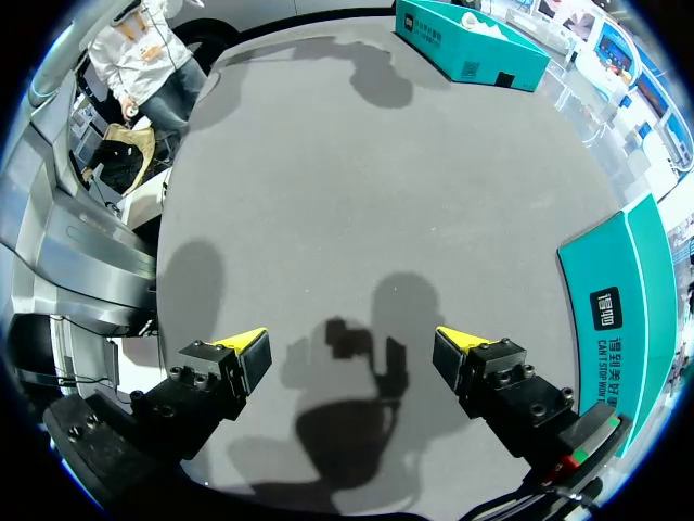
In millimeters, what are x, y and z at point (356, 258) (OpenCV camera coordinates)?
(5, 10, 263)

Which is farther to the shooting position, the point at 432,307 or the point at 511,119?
the point at 511,119

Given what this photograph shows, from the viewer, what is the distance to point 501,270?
0.245 m

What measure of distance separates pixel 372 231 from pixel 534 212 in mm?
255

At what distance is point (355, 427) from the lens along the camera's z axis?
0.660 feet

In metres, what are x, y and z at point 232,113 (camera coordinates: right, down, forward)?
(-0.251, -0.287, 0.375)

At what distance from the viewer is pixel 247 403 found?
21.3 centimetres

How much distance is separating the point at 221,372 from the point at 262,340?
0.041 m

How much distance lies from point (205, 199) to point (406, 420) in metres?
0.414

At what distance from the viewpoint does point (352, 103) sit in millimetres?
350

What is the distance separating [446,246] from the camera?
260mm

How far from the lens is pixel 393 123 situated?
0.329 m

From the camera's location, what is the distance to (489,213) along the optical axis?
0.270 metres

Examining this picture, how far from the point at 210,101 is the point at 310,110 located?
314 millimetres

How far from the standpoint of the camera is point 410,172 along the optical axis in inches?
11.64

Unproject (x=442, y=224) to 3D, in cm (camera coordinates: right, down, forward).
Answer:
(11.3, -3.2, 26.9)

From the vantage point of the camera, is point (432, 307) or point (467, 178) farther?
point (467, 178)

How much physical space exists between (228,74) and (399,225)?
2.196ft

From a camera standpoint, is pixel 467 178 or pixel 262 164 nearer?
pixel 467 178

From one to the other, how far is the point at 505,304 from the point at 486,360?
22.9 cm

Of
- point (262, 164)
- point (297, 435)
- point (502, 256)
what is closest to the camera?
point (297, 435)

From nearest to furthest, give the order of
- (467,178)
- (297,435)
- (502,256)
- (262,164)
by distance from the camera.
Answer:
(297,435) < (502,256) < (467,178) < (262,164)

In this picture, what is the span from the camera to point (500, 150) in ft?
0.997
